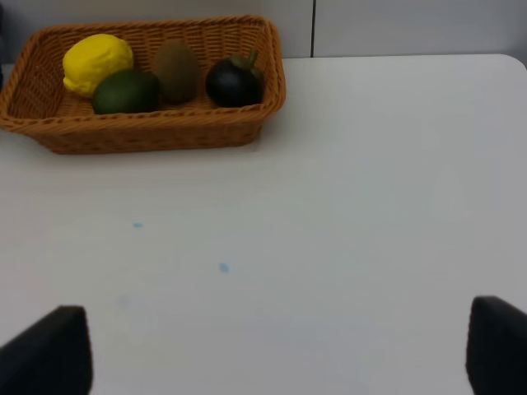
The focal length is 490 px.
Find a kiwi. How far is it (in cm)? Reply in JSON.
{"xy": [175, 70], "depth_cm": 57.5}
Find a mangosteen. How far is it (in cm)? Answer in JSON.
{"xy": [235, 81], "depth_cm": 54.4}
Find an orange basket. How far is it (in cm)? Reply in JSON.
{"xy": [148, 136], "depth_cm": 53.5}
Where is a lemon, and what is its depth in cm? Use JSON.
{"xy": [98, 62], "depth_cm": 56.7}
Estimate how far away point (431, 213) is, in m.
0.497
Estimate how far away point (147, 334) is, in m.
0.414
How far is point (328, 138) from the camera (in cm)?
58.0
